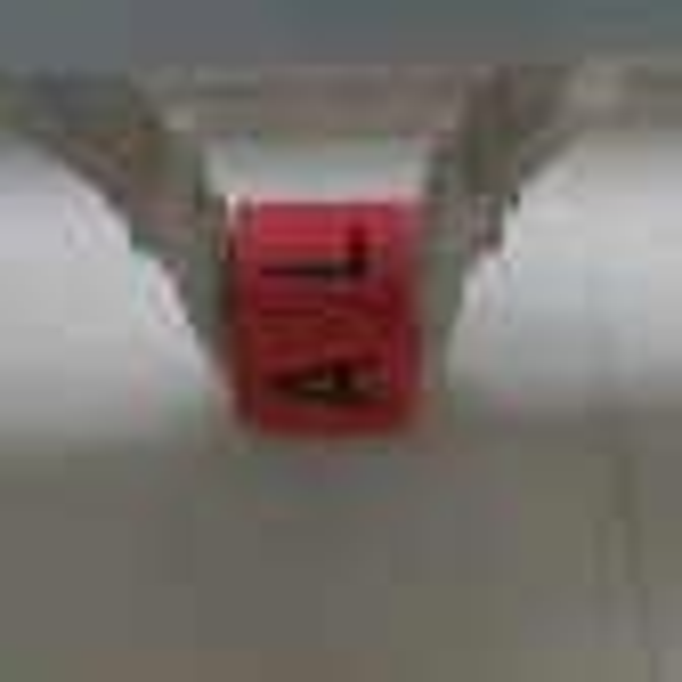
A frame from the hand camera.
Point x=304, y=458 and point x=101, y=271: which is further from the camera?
point x=101, y=271

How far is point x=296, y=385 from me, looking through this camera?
18.9 cm

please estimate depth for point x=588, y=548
16.3 cm

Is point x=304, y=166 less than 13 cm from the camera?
no

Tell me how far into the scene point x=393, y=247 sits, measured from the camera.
17.6 cm

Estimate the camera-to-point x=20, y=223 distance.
22.4 cm

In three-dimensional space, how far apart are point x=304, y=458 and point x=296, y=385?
1.8 cm

